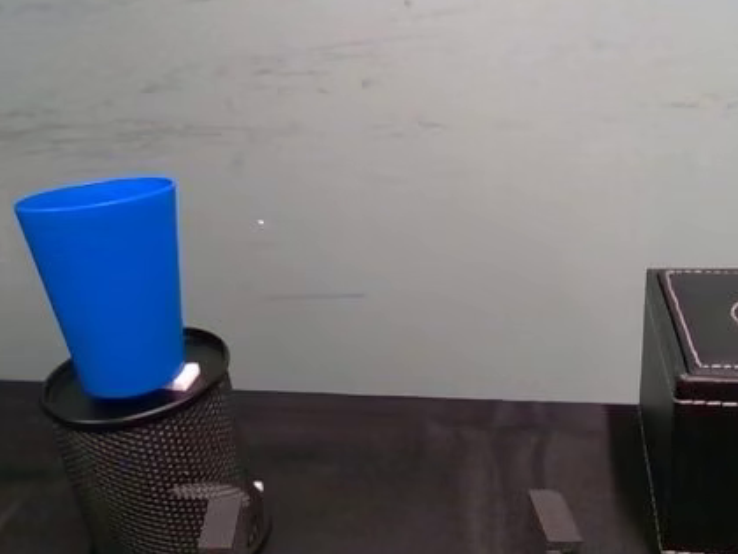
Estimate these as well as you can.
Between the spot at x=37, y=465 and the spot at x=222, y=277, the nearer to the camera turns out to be the spot at x=37, y=465.
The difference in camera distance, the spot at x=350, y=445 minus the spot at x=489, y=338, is -0.353 m.
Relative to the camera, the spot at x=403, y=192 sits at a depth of 0.723 m.
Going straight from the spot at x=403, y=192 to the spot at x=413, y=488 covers 0.409 m.
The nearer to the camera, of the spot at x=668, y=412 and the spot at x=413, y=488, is the spot at x=668, y=412.
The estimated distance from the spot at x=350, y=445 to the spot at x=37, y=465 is 0.197 m.
